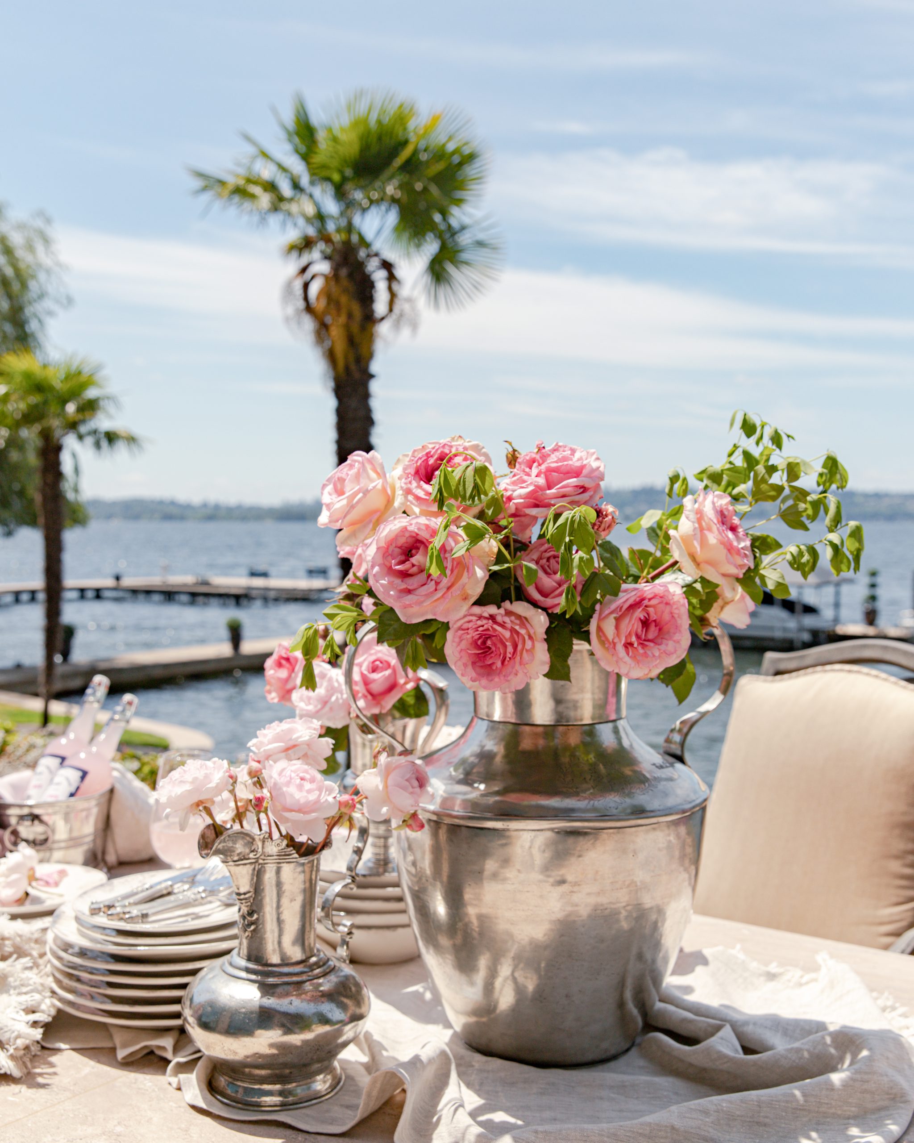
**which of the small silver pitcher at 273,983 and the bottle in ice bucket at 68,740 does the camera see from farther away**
The bottle in ice bucket

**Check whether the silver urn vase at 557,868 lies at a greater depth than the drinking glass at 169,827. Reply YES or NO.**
NO

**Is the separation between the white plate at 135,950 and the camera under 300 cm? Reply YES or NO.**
YES

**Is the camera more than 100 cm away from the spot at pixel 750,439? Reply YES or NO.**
YES

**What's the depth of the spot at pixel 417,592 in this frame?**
138 cm

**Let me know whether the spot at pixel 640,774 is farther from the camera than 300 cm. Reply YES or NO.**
NO

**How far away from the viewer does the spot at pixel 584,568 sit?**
136 cm

